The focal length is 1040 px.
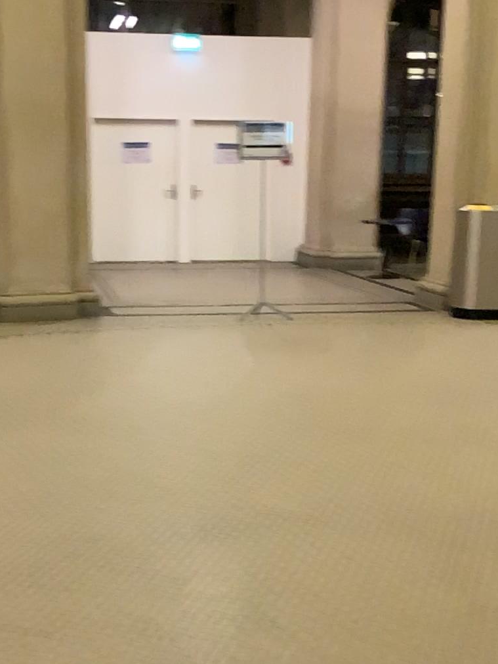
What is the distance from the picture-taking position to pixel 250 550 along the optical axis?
147 inches

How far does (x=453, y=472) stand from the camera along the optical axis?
15.5 feet

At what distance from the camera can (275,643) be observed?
9.83ft

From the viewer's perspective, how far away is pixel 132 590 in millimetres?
3340

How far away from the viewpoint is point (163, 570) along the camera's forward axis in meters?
3.52

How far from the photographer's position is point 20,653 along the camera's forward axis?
113 inches
